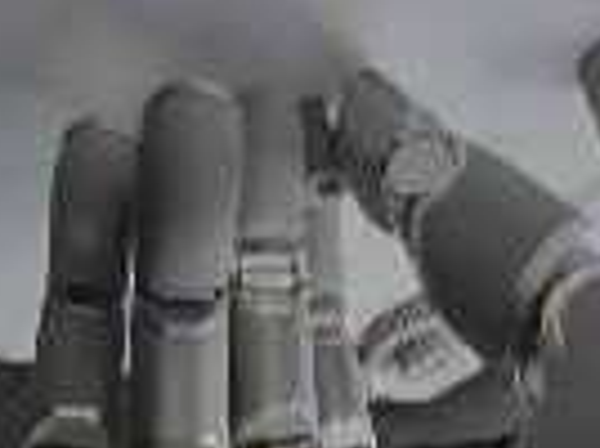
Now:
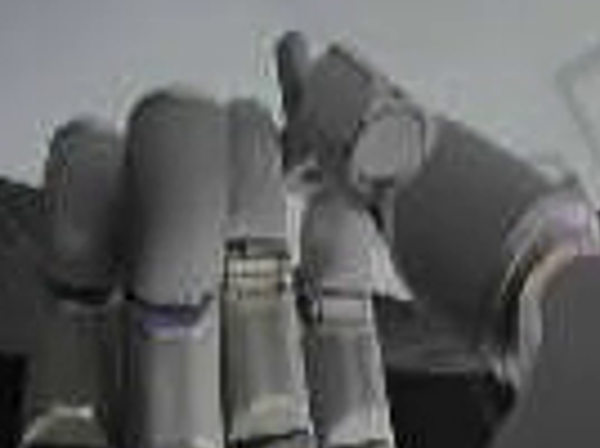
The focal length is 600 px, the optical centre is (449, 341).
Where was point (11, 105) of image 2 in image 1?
[11, 306]
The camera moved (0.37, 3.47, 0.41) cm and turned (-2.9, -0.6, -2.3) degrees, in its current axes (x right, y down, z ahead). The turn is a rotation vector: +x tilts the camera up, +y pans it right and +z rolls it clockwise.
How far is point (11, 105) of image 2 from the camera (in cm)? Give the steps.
Same point in image 1: (11, 306)
Lens distortion: too large to triangulate
Estimated depth ≈ 14.3 cm
